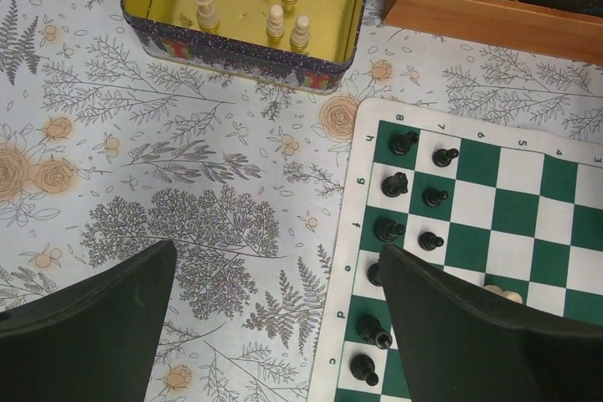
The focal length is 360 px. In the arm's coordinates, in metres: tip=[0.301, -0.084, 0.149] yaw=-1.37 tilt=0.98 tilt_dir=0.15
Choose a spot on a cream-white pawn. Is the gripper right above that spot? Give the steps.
Cream-white pawn: at (301, 33)
Going straight down, the gripper lands at: (267, 247)
Gap right in the image ≈ 0.025 m
Gap up in the image ≈ 0.171 m
Image right, in the arm's axes = (cos(yaw), sin(yaw)) = (cos(-1.37), sin(-1.37)) = (0.199, -0.980)
Image up, in the arm's axes = (-sin(yaw), cos(yaw)) = (0.980, 0.199)
Move = gap right × image right + gap up × image up = 0.025 × (0.199, -0.980) + 0.171 × (0.980, 0.199) = (0.173, 0.010) m
Target = tip + move = (0.301, -0.084) + (0.173, 0.010) = (0.474, -0.074) m
Length of the move = √(0.173² + 0.010²) = 0.173 m
Lined up (within 0.02 m)? 0.173 ≥ 0.02, so no
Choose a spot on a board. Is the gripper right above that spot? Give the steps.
Board: at (534, 219)
Going straight down, the gripper lands at: (267, 247)
Gap right in the image ≈ 0.229 m
Gap up in the image ≈ 0.024 m
Image right, in the arm's axes = (cos(yaw), sin(yaw)) = (cos(-1.37), sin(-1.37)) = (0.199, -0.980)
Image up, in the arm's axes = (-sin(yaw), cos(yaw)) = (0.980, 0.199)
Move = gap right × image right + gap up × image up = 0.229 × (0.199, -0.980) + 0.024 × (0.980, 0.199) = (0.069, -0.220) m
Target = tip + move = (0.301, -0.084) + (0.069, -0.220) = (0.370, -0.304) m
Length of the move = √(0.069² + (-0.220)²) = 0.231 m
Lined up (within 0.02 m)? 0.231 ≥ 0.02, so no
